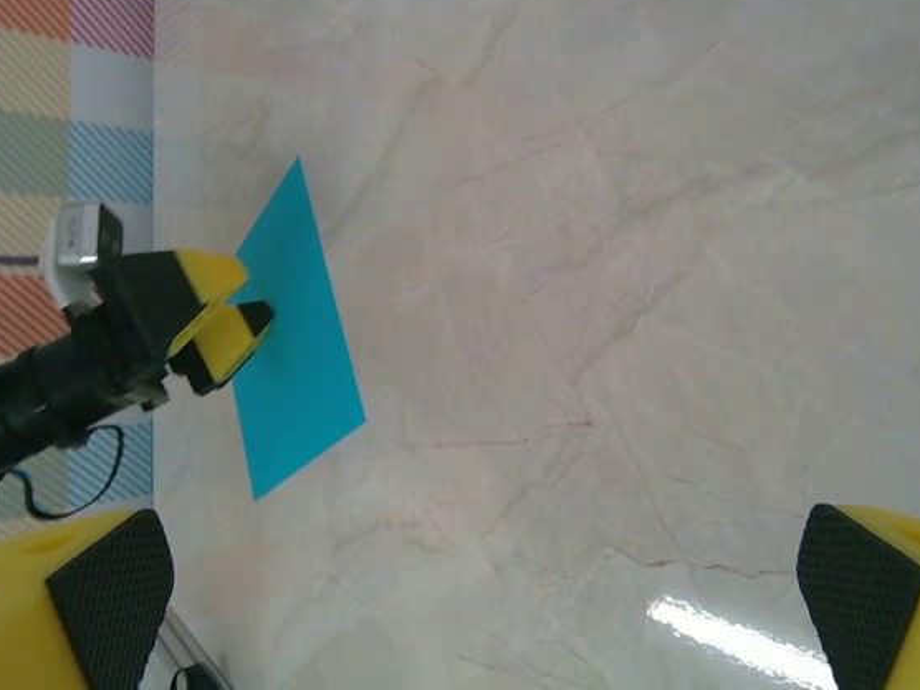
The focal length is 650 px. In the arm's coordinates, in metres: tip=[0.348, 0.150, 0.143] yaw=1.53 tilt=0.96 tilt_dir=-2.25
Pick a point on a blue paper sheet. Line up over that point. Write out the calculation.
Blue paper sheet: pixel (300, 401)
Going straight down, the gripper lands at: (844, 434)
Offset right in the picture ≈ -0.343 m
Offset up in the picture ≈ -0.016 m (measured in the arm's xy plane; from this camera angle, the point appears above the landing spot)
Picture right, in the arm's axes = (cos(yaw), sin(yaw)) = (cos(1.53), sin(1.53)) = (0.041, 0.999)
Picture up, in the arm's axes = (-sin(yaw), cos(yaw)) = (-0.999, 0.041)
Move = offset right × picture right + offset up × picture up = -0.343 × (0.041, 0.999) + (-0.016) × (-0.999, 0.041) = (0.002, -0.343) m
Target = tip + move = (0.348, 0.150) + (0.002, -0.343) = (0.350, -0.193) m
Distance to move = √(0.002² + (-0.343)²) = 0.343 m
Already lined up (within 0.02 m)? 0.343 ≥ 0.02, so no
